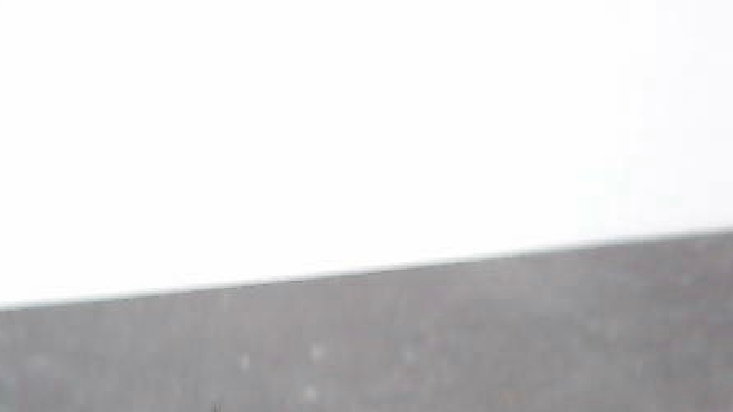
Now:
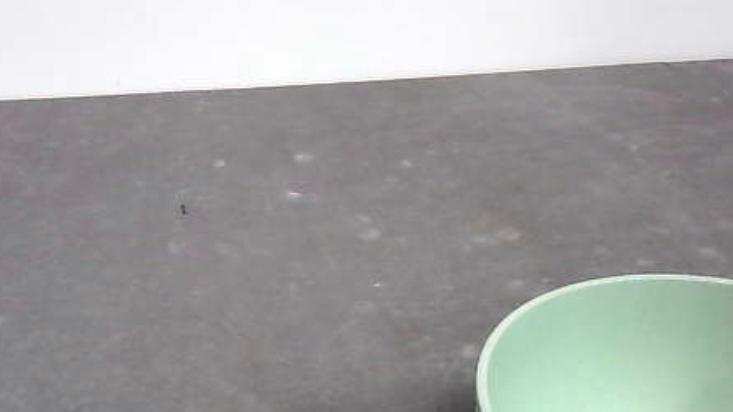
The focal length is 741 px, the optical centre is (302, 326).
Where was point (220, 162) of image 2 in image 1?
[245, 360]
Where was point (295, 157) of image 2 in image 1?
[311, 353]
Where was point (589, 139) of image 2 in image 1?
[572, 328]
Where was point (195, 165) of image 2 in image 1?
[223, 365]
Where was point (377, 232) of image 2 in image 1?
out of view
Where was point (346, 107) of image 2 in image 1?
[354, 298]
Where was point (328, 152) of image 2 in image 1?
[340, 348]
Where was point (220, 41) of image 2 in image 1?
[242, 244]
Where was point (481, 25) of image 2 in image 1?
[471, 219]
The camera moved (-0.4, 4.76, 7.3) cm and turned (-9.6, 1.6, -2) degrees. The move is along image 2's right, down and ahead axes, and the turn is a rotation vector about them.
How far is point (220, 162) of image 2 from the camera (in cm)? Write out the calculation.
In image 1: (245, 360)
Lens distortion: small
With the camera's turn undone = (245, 360) rotated by (9.6, -1.6, 2) degrees = (225, 233)
Shift in y = 233 - 162 = 71 px
Pixels from centre = 233 - 326 = -93 px
Depth = (focal length * move down - pixels from centre * move ahead) / shift = (741 * 4.76 - (-93) * 7.3) / 71 = (3527.16 - (-678.9)) / 71 = 4206.06 / 71 = 59.2 cm
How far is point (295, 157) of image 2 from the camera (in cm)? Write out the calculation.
In image 1: (311, 353)
Lens distortion: small
With the camera's turn undone = (311, 353) rotated by (9.6, -1.6, 2) degrees = (291, 228)
Shift in y = 228 - 157 = 71 px
Pixels from centre = 228 - 326 = -98 px
Depth = (focal length * move down - pixels from centre * move ahead) / shift = (741 * 4.76 - (-98) * 7.3) / 71 = (3527.16 - (-715.4)) / 71 = 4242.56 / 71 = 59.8 cm
